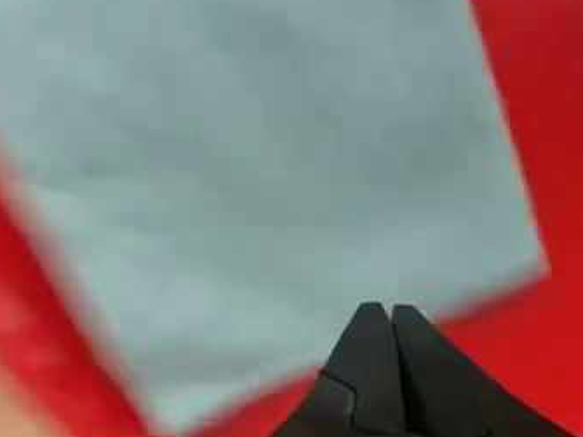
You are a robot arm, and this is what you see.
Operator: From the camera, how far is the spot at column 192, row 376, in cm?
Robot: Looks like 15.7 centimeters.
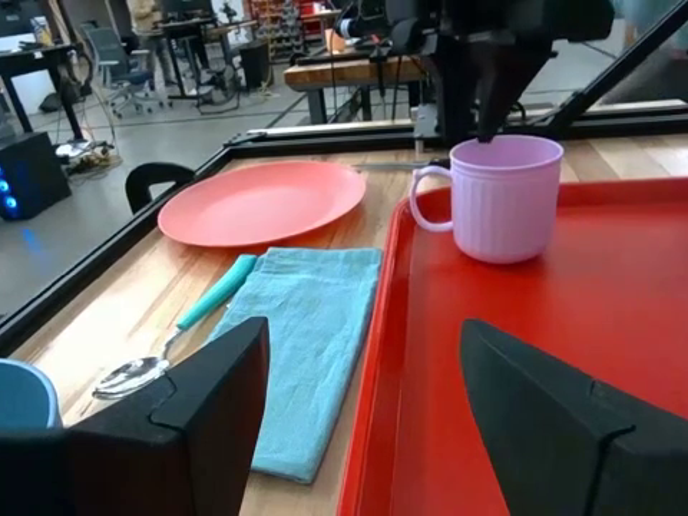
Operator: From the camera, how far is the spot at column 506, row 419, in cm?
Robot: Looks like 8.6 centimeters.
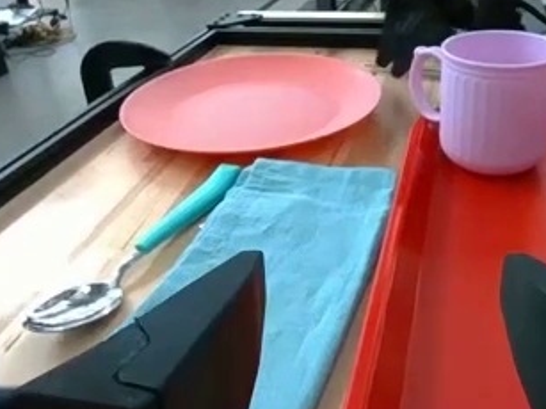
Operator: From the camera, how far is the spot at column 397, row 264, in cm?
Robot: Looks like 32.0 centimeters.
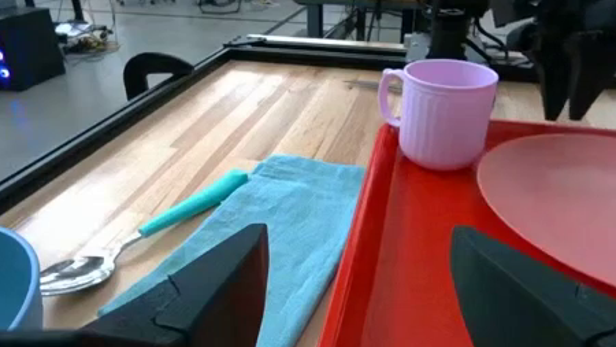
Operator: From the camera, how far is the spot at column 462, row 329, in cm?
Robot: Looks like 26.8 centimeters.
